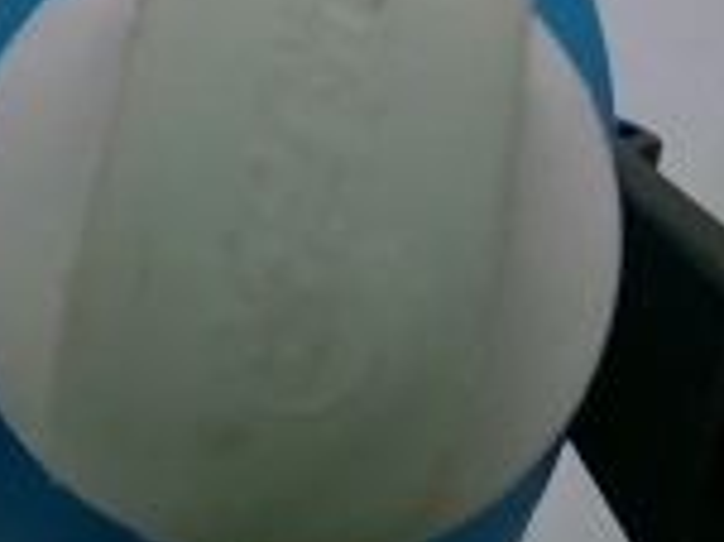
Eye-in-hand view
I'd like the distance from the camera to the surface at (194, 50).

62 mm

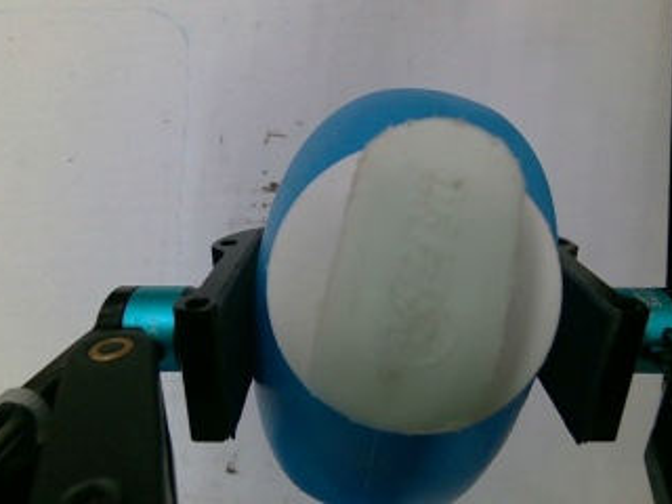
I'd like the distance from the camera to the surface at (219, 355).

80 mm

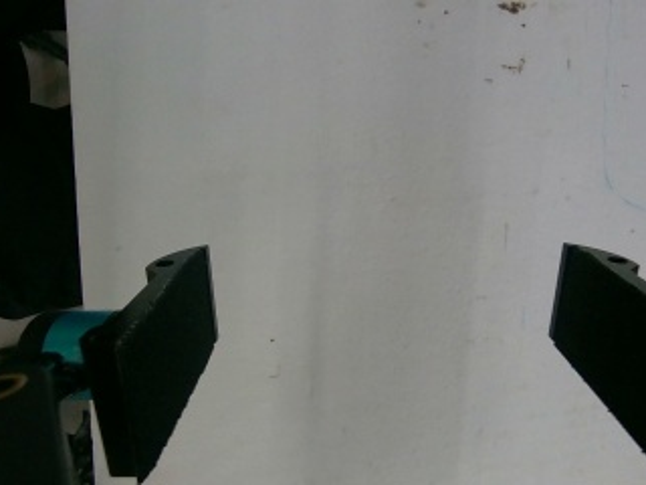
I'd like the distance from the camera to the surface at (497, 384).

262 mm

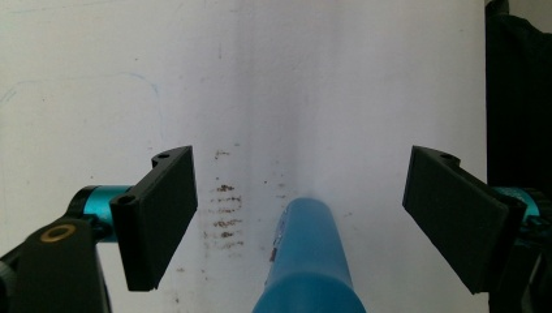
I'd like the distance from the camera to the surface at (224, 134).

268 mm

